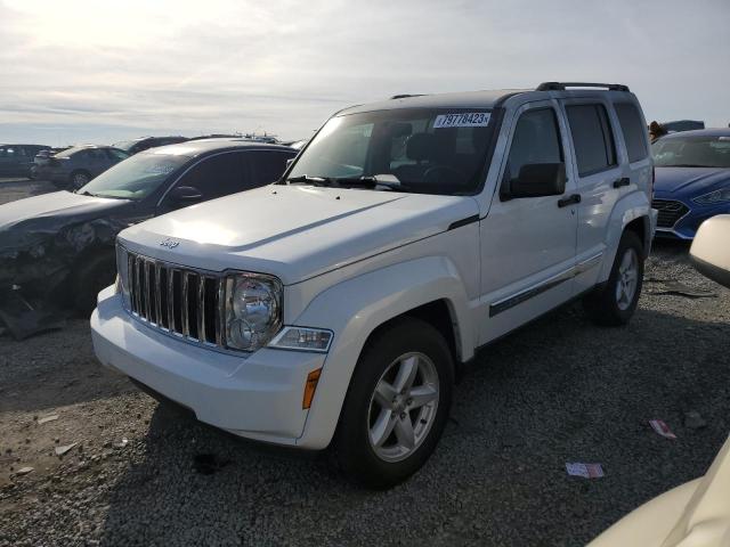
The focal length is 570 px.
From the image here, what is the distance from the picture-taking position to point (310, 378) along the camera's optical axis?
2.28 meters

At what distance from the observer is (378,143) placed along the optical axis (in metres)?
3.84

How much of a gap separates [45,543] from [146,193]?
149 inches

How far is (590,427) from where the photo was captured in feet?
11.0

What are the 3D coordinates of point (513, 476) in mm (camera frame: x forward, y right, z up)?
(2887, 757, -1035)

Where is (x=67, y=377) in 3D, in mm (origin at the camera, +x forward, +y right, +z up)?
(4191, -2193, -770)

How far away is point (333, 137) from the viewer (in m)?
4.21

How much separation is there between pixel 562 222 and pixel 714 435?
1.56m

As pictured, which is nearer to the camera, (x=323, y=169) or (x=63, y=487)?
(x=63, y=487)

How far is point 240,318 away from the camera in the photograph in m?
2.42

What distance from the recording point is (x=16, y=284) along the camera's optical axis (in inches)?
202

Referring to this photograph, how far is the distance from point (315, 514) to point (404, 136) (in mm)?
2345

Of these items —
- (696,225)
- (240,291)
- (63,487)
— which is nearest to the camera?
(240,291)

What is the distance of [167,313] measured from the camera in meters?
2.74

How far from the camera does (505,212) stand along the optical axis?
129 inches

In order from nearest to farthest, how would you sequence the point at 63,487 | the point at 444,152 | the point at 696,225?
the point at 63,487, the point at 444,152, the point at 696,225

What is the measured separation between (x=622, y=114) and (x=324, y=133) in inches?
102

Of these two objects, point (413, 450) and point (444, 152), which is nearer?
point (413, 450)

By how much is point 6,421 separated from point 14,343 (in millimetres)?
1565

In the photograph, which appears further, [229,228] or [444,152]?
[444,152]

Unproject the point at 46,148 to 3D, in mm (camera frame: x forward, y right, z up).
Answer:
(25297, -14203, 5564)

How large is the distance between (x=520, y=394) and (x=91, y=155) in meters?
18.8

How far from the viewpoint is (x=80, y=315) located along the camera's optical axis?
539 centimetres
